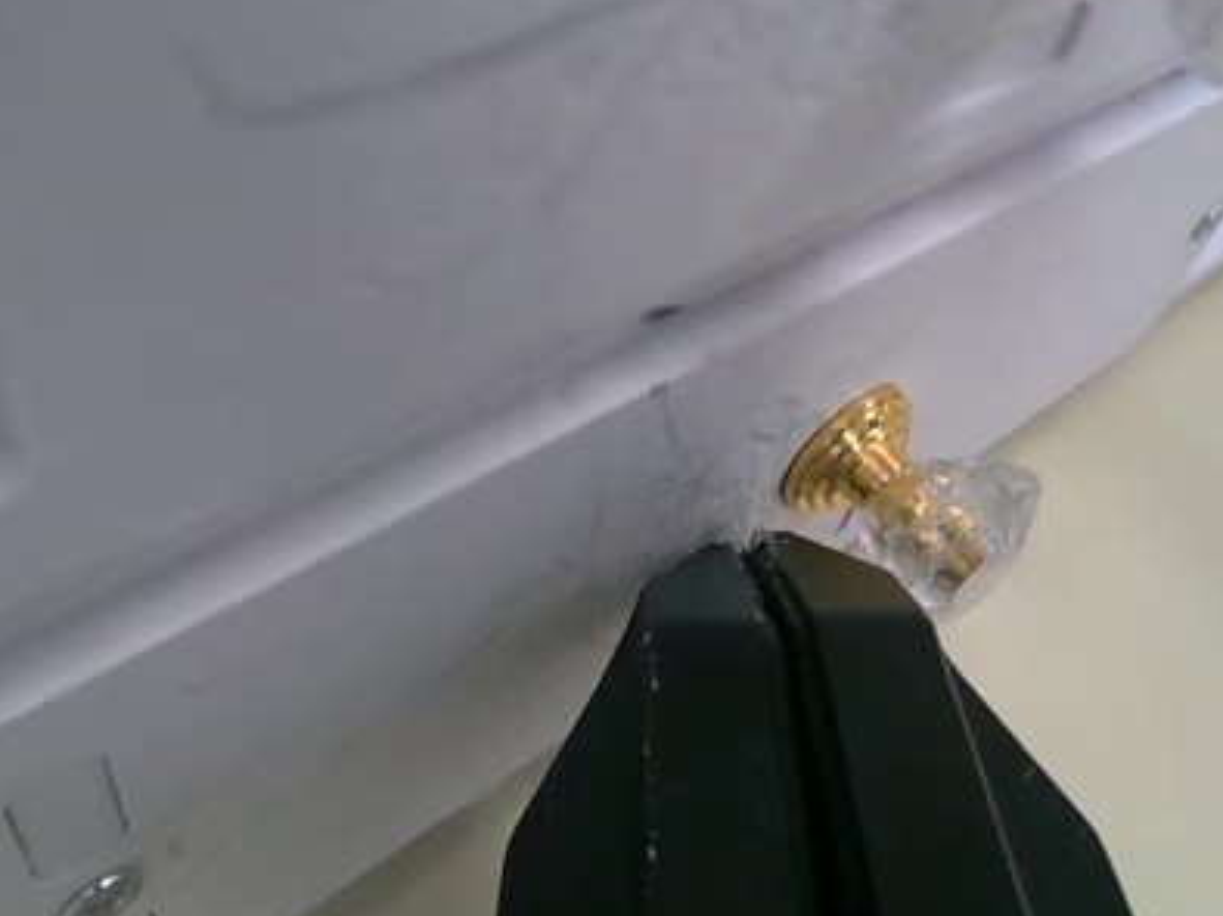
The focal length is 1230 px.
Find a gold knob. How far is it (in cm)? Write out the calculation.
Location: (855, 454)
Edge pixels: (827, 426), (1008, 562)
Span in the image = sqrt((1008 - 827)**2 + (562 - 426)**2) = 226 px
True span ~ 1.8 cm
Distance = focal length * true span / span in the image = 1230 * 1.8 / 226 = 9.8 cm
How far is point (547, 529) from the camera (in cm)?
7.7
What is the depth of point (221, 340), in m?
0.052
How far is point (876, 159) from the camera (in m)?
0.074
